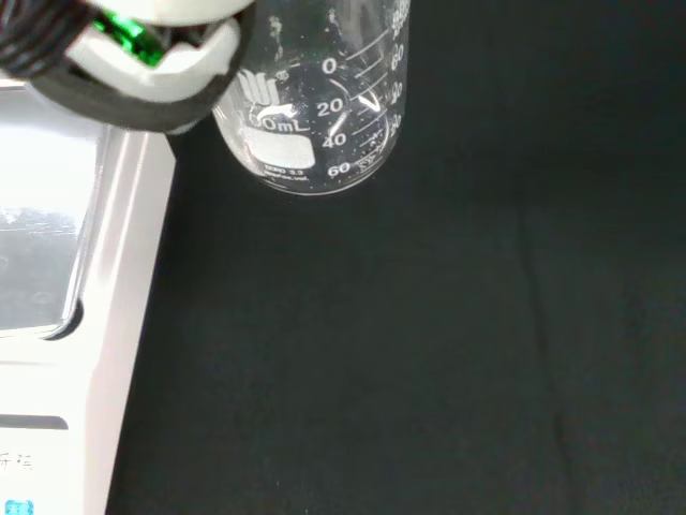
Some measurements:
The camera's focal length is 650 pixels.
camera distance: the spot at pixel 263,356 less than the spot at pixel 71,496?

No

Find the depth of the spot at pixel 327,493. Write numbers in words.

Three hundred eighteen millimetres

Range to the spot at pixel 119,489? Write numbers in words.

Three hundred twenty-two millimetres

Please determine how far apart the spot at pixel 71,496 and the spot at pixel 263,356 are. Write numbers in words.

One hundred eleven millimetres

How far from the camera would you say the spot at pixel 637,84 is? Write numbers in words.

Four hundred four millimetres

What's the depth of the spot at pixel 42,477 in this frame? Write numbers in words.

Two hundred eighty millimetres

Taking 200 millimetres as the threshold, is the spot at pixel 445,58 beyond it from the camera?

Yes

